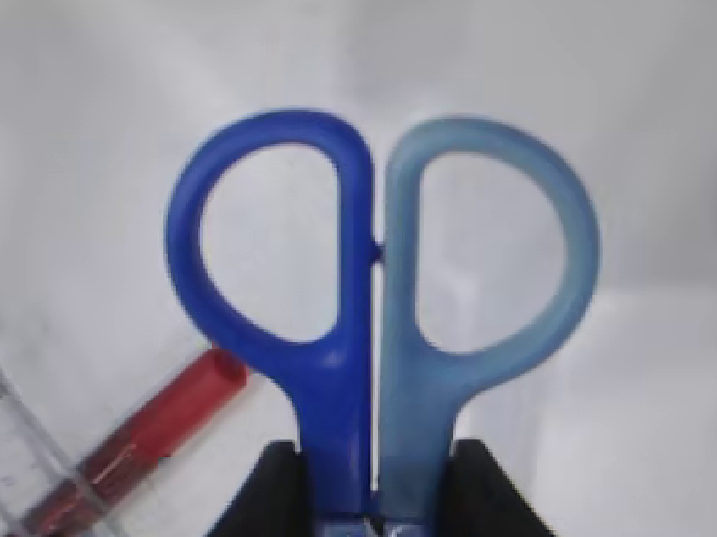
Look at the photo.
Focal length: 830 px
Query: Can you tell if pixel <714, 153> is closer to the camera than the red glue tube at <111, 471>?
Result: yes
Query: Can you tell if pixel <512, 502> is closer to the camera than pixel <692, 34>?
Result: yes
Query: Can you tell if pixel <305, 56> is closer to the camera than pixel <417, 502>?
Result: no
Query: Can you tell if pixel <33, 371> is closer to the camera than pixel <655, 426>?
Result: no
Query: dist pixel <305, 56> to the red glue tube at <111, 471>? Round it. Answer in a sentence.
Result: It's about 0.11 m.
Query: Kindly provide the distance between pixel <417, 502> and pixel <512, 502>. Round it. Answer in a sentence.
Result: They're about 0.02 m apart.
